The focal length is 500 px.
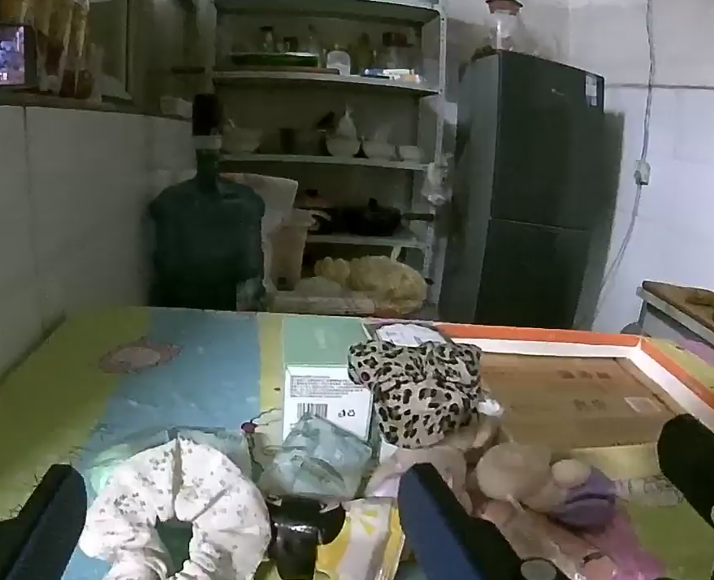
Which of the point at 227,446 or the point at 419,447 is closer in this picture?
the point at 419,447

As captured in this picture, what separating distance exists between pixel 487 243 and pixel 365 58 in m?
1.04

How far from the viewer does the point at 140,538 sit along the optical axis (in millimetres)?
199

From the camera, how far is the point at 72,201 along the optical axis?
1.915 feet

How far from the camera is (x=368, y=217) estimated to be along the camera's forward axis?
2228 millimetres

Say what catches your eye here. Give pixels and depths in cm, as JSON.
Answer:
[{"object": "white box", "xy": [323, 404], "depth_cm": 34.1}, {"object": "cream floral scrunchie", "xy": [169, 534], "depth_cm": 21.4}, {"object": "leopard-print scrunchie", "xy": [417, 391], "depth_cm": 27.9}]

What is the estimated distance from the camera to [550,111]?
194.4cm

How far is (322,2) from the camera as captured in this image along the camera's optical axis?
76.58 inches

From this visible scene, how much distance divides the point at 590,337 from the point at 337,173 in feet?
6.25

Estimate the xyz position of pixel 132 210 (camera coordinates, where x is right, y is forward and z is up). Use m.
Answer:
(-0.434, 0.903, 0.164)

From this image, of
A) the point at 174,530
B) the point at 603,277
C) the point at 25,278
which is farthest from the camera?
the point at 603,277

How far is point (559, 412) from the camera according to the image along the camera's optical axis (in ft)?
1.41

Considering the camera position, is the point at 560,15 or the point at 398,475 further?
the point at 560,15

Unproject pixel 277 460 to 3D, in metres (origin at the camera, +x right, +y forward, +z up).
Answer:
(-0.044, 0.273, -0.098)

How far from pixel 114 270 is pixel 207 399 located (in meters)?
0.51

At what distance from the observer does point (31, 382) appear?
378mm

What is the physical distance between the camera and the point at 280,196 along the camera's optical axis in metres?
1.47

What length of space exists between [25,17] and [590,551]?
65.9 cm
